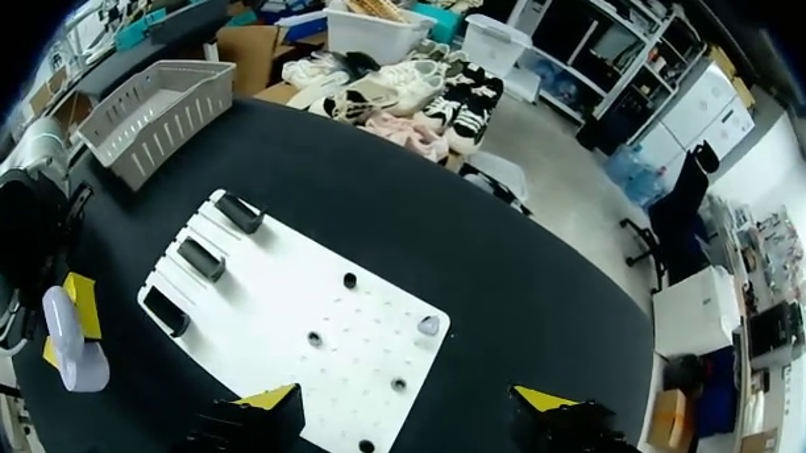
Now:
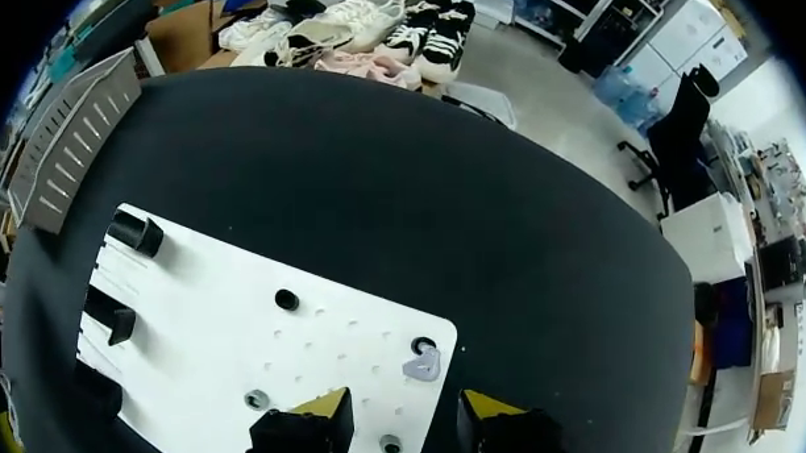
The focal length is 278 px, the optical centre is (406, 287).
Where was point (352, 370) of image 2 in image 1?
[382, 331]
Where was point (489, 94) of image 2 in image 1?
[506, 165]
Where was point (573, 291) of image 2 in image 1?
[535, 314]
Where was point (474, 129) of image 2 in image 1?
[480, 199]
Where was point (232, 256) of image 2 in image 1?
[315, 247]
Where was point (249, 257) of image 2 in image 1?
[327, 251]
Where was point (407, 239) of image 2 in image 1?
[427, 261]
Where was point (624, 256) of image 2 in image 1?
[583, 299]
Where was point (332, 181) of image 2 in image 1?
[384, 217]
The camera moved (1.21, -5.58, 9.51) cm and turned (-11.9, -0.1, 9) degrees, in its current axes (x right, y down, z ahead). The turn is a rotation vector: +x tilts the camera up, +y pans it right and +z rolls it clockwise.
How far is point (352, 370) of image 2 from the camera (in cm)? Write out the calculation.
Match in image 1: (382, 331)
Lens distortion: small
Corrected for the turn = (382, 331) rotated by (11.9, 0.1, -9) degrees = (385, 276)
Shift in y = 276 - 370 = -94 px
Pixels from centre = 276 - 287 = -11 px
Depth = (focal length · move down - pixels from centre · move ahead) / shift = (278 · (-5.58) - (-11) · 9.51) / (-94) = (-1551.24 - (-104.61)) / (-94) = -1446.63 / (-94) = 15.4 cm
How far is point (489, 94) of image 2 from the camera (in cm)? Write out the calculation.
Match in image 1: (506, 165)
Lens distortion: too large to triangulate
Depth by eye ≈ 120.9 cm
